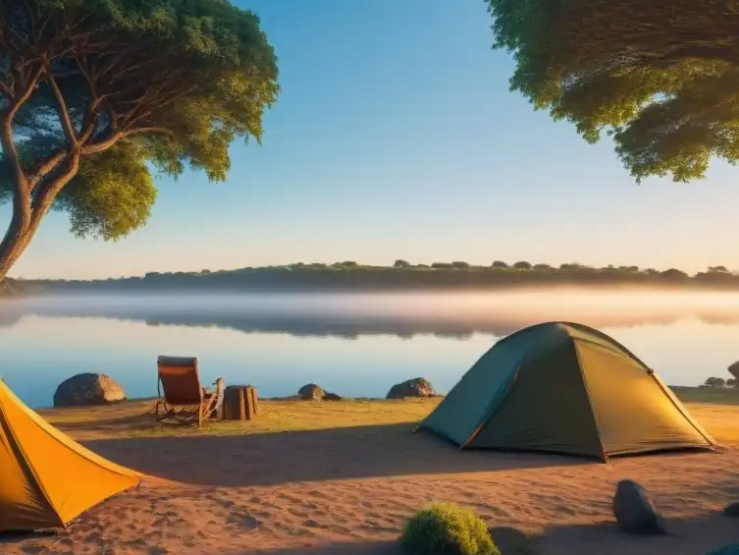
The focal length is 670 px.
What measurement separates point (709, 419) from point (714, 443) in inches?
148

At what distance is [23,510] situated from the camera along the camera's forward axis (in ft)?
21.4

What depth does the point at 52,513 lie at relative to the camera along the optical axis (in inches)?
259

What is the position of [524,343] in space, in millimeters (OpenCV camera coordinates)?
(2479, 1051, 10935)

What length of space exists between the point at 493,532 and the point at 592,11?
9658mm

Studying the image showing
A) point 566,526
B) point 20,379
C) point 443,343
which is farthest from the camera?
point 443,343

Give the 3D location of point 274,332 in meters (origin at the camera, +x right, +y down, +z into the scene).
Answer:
(-7.88, 4.52, 55.39)

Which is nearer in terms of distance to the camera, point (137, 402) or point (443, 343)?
point (137, 402)

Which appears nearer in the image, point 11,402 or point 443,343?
point 11,402

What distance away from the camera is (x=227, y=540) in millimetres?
6342

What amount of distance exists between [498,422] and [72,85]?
43.2ft

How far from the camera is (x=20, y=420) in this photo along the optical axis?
22.7 ft

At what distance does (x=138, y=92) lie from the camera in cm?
1584

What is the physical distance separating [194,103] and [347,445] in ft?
30.5

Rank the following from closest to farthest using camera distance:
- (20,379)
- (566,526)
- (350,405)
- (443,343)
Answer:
(566,526) → (350,405) → (20,379) → (443,343)

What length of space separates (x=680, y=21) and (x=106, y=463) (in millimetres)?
12180

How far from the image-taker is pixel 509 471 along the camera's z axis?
921 cm

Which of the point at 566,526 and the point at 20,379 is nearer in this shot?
the point at 566,526

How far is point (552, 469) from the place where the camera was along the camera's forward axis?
9286 millimetres

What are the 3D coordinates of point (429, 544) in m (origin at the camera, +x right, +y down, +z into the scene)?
(0.51, 2.29, 5.87)

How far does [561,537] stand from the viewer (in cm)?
655

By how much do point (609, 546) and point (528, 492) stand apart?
1.80m

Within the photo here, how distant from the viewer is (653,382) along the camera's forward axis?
10656mm
